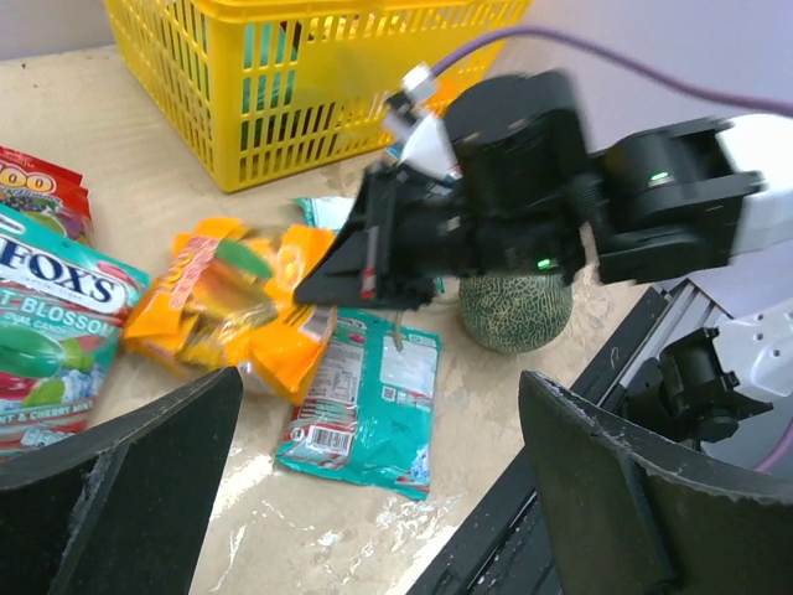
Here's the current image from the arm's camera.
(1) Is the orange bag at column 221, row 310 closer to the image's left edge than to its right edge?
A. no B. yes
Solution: B
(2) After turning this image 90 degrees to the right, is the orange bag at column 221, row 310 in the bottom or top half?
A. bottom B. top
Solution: B
